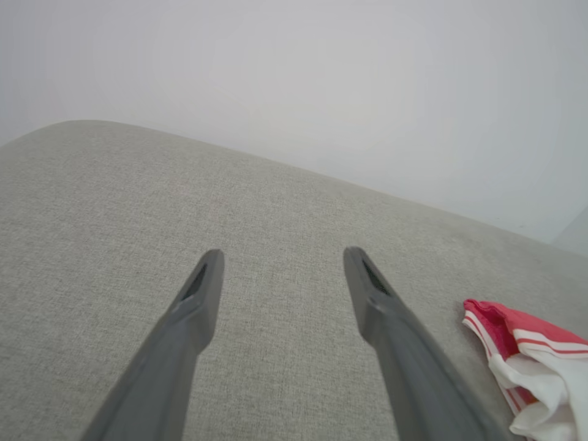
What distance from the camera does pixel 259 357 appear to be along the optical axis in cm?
19.0

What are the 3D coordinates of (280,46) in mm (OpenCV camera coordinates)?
(-21, -286, 484)

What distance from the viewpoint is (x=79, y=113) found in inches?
21.14

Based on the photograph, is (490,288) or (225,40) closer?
(490,288)

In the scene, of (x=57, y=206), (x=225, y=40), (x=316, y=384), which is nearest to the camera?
(x=316, y=384)

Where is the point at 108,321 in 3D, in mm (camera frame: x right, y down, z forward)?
(-112, 62, 179)

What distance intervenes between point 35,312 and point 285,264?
0.556ft

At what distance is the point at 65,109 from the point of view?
53.2 centimetres

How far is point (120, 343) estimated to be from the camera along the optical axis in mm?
173

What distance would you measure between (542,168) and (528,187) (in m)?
0.046

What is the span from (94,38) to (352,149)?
48.8 centimetres

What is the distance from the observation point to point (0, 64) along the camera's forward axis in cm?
48.4

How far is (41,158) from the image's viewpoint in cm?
30.0

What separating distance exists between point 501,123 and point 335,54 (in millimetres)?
347

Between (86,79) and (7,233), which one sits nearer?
(7,233)

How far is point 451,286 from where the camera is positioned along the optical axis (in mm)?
289

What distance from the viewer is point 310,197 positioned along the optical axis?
355 millimetres

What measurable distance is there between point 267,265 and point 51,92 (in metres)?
0.564

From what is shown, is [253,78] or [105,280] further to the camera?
[253,78]

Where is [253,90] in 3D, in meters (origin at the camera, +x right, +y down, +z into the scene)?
(-0.070, -0.229, 0.524)

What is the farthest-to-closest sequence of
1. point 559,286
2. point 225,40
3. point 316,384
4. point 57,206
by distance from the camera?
point 225,40, point 559,286, point 57,206, point 316,384

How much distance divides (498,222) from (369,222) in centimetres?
53.0

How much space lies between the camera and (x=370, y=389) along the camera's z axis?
0.194 meters
